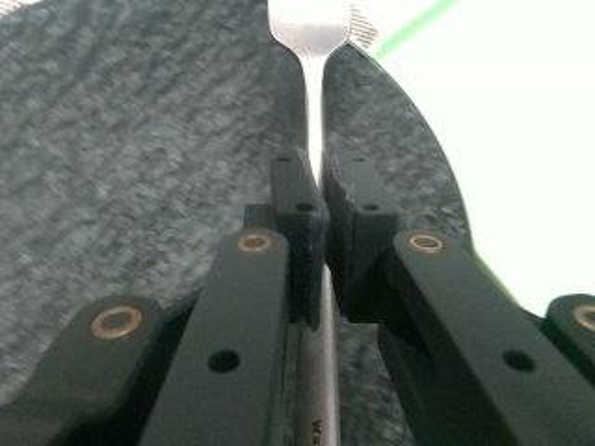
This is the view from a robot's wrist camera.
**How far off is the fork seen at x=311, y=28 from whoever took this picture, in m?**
0.136 m.

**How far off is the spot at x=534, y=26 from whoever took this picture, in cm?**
19.5 cm.

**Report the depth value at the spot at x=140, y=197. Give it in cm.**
14.5 cm.

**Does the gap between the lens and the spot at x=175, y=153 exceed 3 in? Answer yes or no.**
Yes.

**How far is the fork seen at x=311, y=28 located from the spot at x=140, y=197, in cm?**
8.4 cm.

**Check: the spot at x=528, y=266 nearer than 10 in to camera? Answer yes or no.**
Yes.

